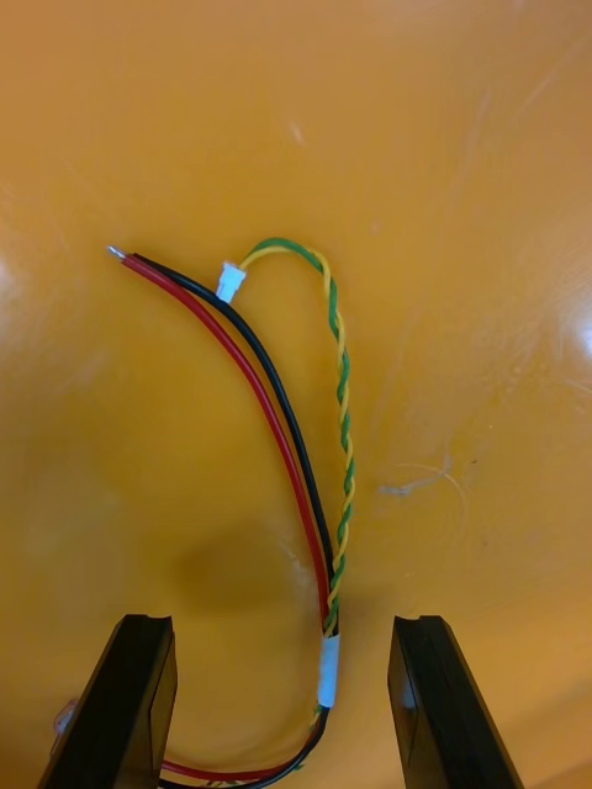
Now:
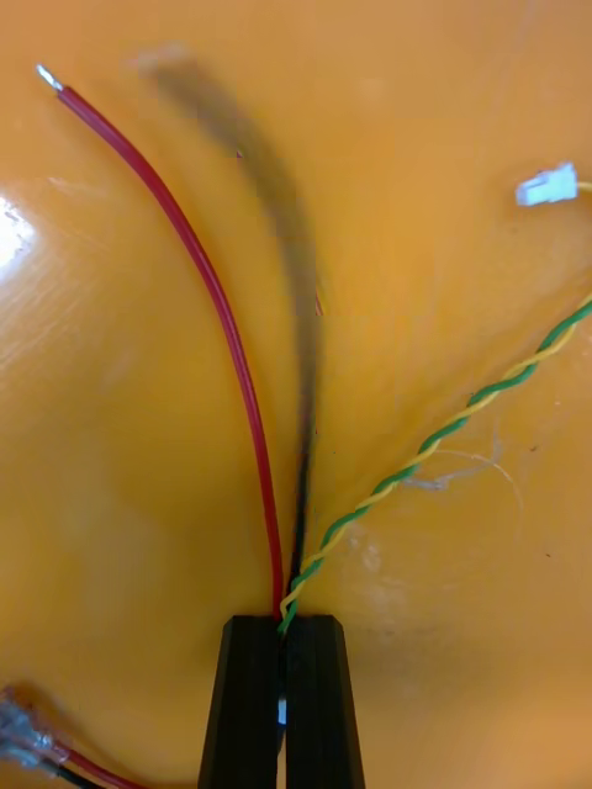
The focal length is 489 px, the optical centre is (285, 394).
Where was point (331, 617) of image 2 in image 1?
moved
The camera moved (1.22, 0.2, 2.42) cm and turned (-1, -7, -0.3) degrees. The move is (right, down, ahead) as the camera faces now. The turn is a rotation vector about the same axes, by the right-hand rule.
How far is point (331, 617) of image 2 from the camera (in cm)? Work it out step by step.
Match in image 1: it moved, so can't triangulate
Depth by eye ≈ 10.1 cm
